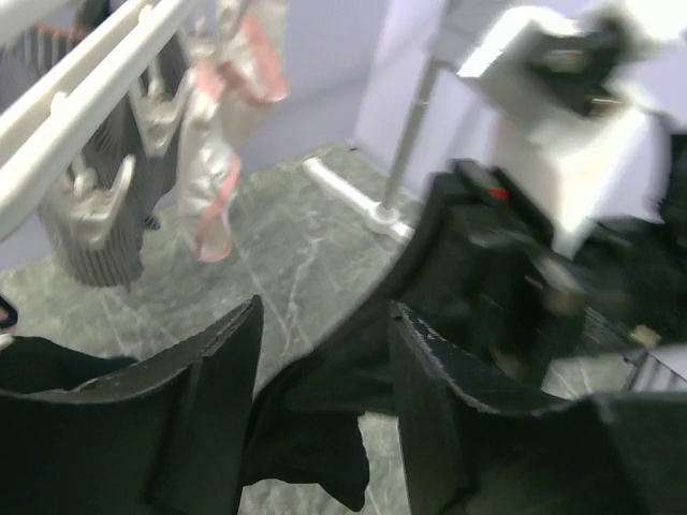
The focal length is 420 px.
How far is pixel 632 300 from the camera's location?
150mm

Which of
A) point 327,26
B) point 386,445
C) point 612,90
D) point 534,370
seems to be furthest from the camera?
point 327,26

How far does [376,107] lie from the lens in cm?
88.1

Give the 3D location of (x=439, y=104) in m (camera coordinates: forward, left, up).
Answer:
(0.775, -0.181, 0.288)

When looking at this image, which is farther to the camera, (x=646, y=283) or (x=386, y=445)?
(x=386, y=445)

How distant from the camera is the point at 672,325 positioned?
155 millimetres

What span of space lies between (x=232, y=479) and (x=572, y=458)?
10.0 centimetres

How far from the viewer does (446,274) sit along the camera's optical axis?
0.472 feet

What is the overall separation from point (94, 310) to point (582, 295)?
22.78 inches

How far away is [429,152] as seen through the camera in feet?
2.75

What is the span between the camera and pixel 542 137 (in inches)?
4.91

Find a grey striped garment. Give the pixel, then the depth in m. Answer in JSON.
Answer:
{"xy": [97, 258], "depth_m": 0.376}

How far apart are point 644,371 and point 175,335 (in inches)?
28.92

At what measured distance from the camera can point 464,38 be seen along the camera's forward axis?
127 millimetres

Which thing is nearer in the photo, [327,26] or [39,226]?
[39,226]

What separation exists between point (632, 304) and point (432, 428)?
0.11 meters

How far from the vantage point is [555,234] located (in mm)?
131

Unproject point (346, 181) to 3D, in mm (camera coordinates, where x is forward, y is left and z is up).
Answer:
(834, -8, 155)
